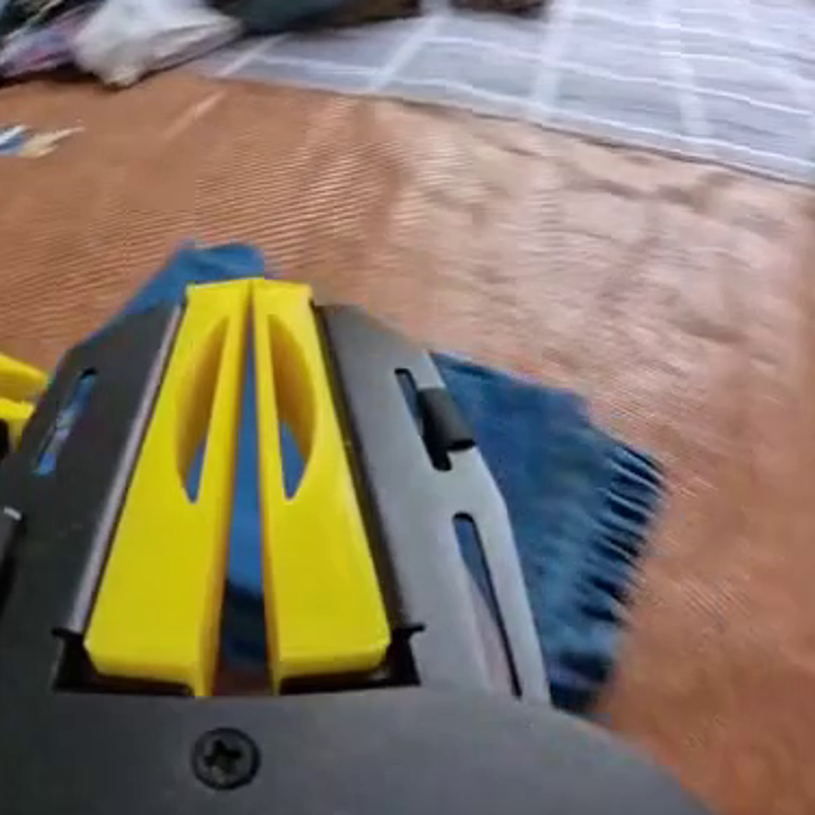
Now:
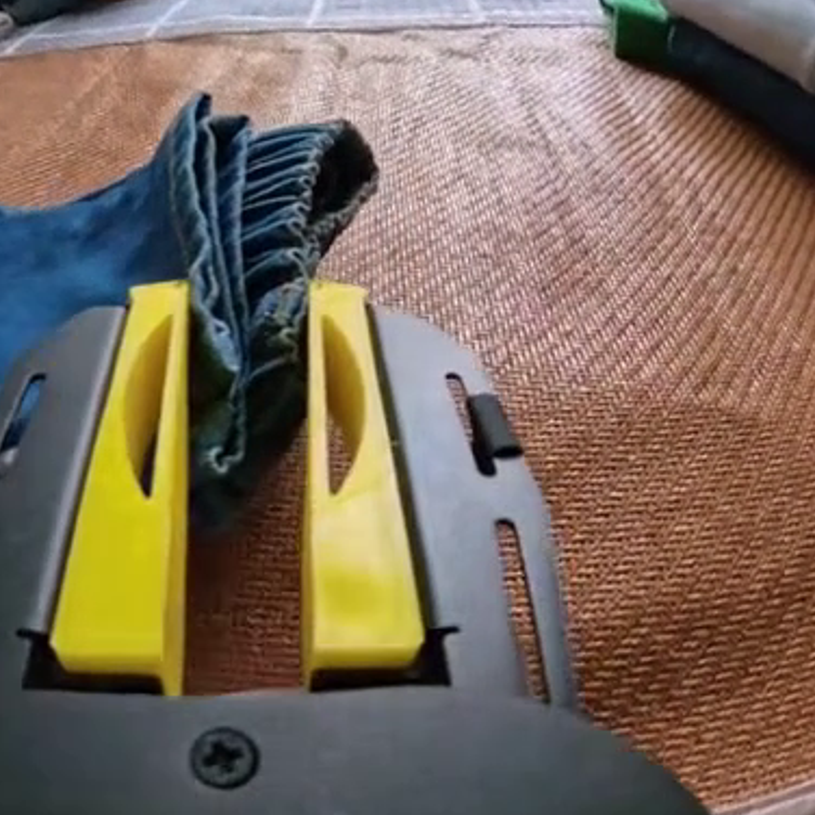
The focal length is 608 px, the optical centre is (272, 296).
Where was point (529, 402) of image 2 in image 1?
[666, 631]
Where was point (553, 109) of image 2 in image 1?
[756, 294]
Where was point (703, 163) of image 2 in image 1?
out of view
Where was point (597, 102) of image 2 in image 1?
[798, 296]
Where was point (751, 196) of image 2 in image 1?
out of view
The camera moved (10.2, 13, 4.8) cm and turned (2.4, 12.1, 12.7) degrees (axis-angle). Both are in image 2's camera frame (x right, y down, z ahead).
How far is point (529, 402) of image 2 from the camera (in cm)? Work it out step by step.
Same point in image 1: (666, 631)
Lens distortion: too large to triangulate
Depth by eye: about 33.2 cm
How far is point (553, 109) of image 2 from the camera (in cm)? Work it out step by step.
Same point in image 1: (756, 294)
Lens distortion: too large to triangulate
Depth by eye: about 62.3 cm
